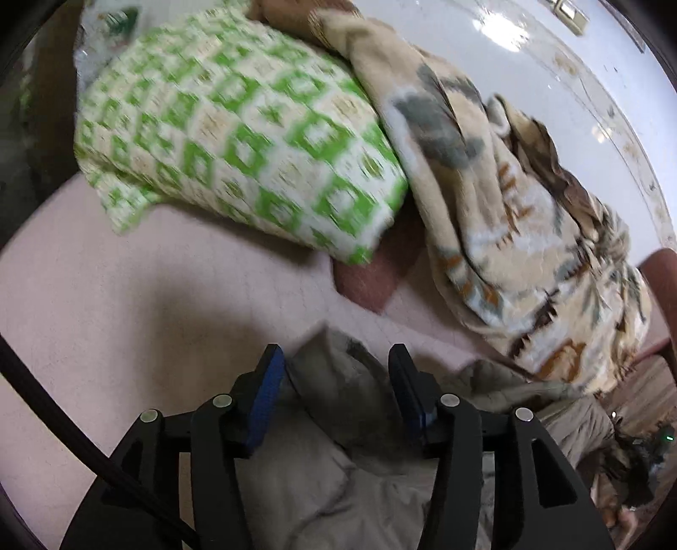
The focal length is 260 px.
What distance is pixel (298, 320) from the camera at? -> 31.0 centimeters
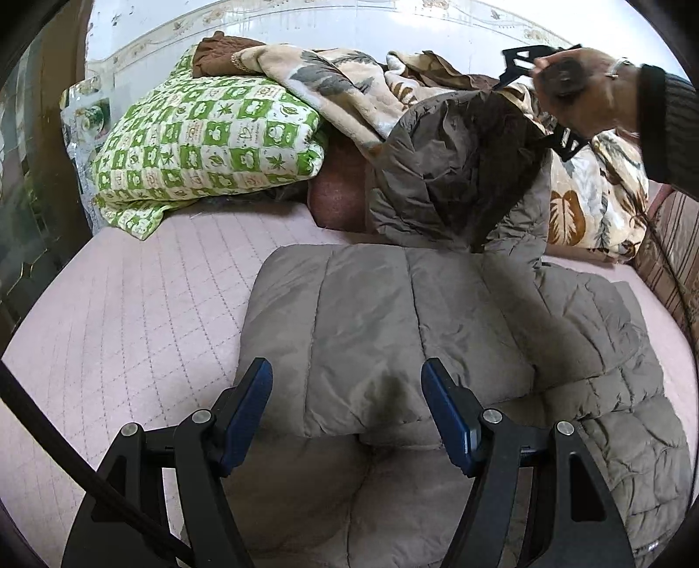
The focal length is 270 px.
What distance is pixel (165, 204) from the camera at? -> 39.7 centimeters
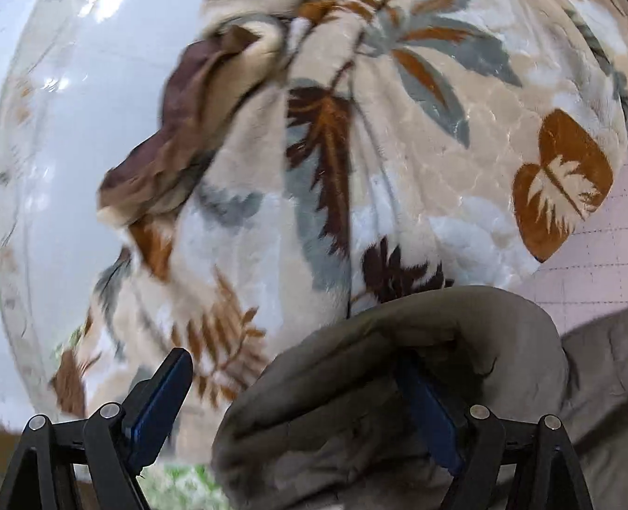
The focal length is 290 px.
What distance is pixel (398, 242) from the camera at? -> 18.8 centimeters
